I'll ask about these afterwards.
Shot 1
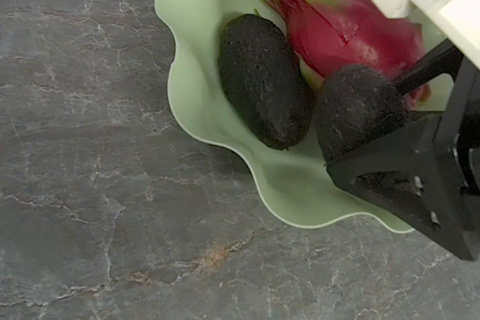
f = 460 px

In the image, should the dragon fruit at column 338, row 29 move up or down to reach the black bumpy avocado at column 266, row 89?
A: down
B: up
A: down
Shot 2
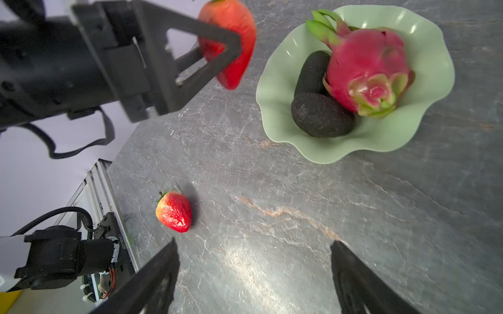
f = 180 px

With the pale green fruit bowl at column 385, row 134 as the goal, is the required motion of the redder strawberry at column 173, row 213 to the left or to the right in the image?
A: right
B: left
A: right
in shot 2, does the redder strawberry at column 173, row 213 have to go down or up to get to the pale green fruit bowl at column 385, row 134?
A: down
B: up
B: up
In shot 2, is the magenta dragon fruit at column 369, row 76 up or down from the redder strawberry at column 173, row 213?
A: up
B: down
A: up
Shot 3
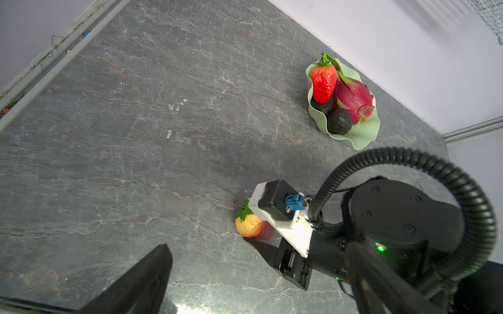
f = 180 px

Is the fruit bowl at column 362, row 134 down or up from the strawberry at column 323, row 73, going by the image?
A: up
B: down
B: down
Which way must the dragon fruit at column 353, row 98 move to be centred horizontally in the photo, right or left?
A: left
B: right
A: left
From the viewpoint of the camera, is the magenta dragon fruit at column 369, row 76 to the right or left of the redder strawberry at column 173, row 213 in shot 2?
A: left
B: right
B: right
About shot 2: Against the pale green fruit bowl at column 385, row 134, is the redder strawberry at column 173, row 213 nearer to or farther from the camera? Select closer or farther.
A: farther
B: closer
A: farther
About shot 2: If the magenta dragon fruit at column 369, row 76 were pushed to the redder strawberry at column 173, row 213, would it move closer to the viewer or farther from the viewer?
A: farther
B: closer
A: farther
